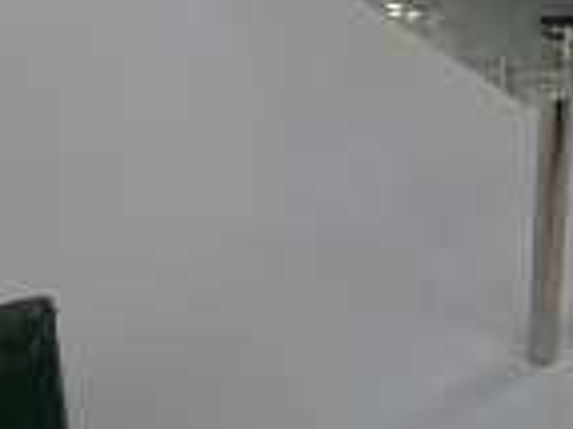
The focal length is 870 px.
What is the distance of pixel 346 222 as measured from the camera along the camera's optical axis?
0.21 m

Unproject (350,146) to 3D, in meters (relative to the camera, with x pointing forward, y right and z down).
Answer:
(0.232, 0.017, -0.018)

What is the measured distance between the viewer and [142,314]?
0.19 m

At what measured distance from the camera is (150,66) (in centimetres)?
26.5

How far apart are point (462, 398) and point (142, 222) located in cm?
8.9

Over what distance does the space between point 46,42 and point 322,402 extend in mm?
161

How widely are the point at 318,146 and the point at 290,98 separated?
2.4 cm

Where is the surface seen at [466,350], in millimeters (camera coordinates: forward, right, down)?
(178, 38, 29)

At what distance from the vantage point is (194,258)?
20.3 cm

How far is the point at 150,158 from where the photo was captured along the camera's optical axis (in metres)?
0.23

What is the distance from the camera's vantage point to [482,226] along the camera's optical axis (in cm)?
20.6

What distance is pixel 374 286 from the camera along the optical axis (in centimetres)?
19.3

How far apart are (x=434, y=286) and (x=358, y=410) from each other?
38 millimetres

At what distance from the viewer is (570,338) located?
179mm

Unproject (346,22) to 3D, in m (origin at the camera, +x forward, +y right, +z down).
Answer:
(0.280, 0.020, -0.060)

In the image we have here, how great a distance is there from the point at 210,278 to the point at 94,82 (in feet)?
0.30

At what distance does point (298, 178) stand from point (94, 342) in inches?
2.66

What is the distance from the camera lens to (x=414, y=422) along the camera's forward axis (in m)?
0.17
